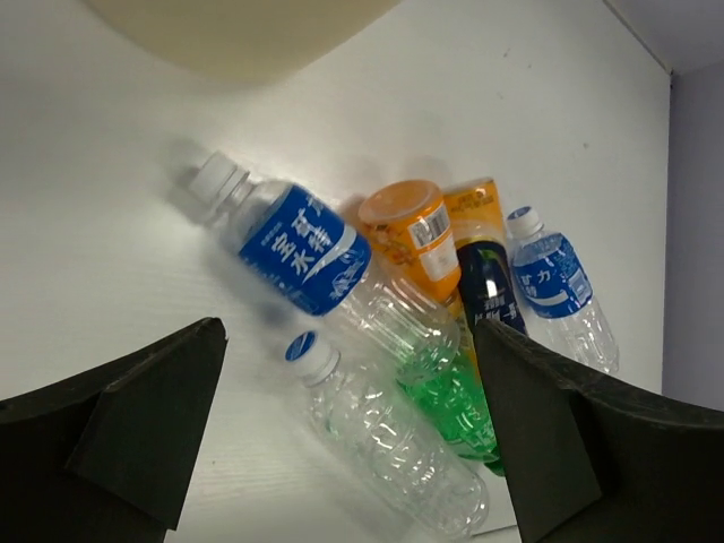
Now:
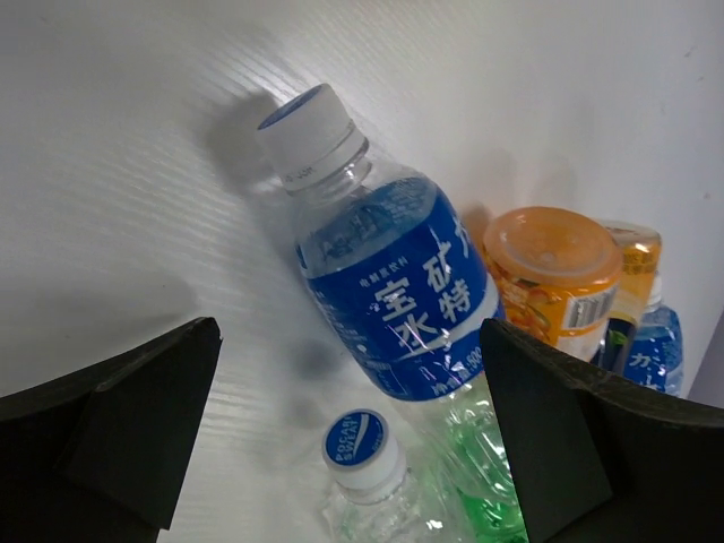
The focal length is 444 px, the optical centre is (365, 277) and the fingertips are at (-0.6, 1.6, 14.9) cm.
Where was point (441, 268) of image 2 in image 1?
[303, 223]
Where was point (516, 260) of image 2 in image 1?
[375, 217]
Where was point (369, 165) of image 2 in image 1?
[252, 184]
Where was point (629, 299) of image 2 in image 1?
[483, 225]
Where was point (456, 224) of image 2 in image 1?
[308, 200]
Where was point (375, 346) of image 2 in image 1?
[286, 280]
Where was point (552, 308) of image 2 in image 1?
[403, 237]
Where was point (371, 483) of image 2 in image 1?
[314, 367]
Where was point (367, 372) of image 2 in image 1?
[297, 305]
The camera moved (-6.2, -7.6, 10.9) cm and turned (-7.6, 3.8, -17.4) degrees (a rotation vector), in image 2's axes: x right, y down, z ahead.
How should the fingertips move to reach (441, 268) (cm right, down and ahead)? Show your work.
Match in image 1: (303, 223)
Lens distortion: small
Corrected for the turn = (303, 223) rotated by (7.6, -3.8, 17.4) degrees = (300, 140)
Disparity in x = 300 - 441 = -141 px
Pixels from centre = 300 - 365 = -65 px
Depth = (focal length · move right - pixels from centre · move ahead) / disparity = (444 · (-6.2) - (-65) · 10.9) / (-141) = (-2752.8 - (-708.5)) / (-141) = -2044.3 / (-141) = 14.5 cm
Right of the camera = (x - centre x) · depth / focal length = (441 - 365) · 14.5 / 444 = 2.5 cm
Down from the camera = (y - centre y) · depth / focal length = (268 - 277) · 14.5 / 444 = -0.3 cm
From the fingertips = (right, down, depth) - fingertips = (2.5, -0.3, 14.5) - (-0.6, 1.6, 14.9) = (3.1, -1.9, -0.4) cm
Between the fingers? maybe
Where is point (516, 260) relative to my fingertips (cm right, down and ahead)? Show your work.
Match in image 1: (375, 217)
Lens distortion: small
Corrected for the turn = (375, 217) rotated by (7.6, -3.8, 17.4) degrees = (373, 158)
Disparity in x = 373 - 516 = -143 px
Pixels from centre = 373 - 365 = 8 px
Depth = (focal length · move right - pixels from centre · move ahead) / disparity = (444 · (-6.2) - 8 · 10.9) / (-143) = (-2752.8 - 87.2) / (-143) = -2840 / (-143) = 19.9 cm
Right of the camera = (x - centre x) · depth / focal length = (516 - 365) · 19.9 / 444 = 6.8 cm
Down from the camera = (y - centre y) · depth / focal length = (260 - 277) · 19.9 / 444 = -0.8 cm
From the fingertips = (right, down, depth) - fingertips = (6.8, -0.8, 19.9) - (-0.6, 1.6, 14.9) = (7.4, -2.4, 5.0) cm
Between the fingers? no
